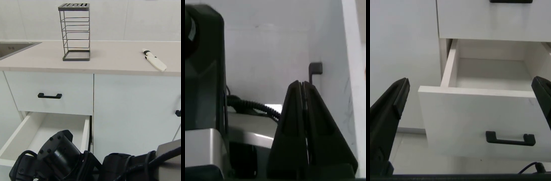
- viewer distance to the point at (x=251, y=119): 471 mm
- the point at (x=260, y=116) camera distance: 482 mm
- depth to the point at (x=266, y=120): 469 mm
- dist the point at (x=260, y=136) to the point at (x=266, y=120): 47 mm
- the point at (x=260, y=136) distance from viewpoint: 444 mm
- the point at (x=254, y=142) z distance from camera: 439 mm
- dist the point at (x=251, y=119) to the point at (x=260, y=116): 28 mm
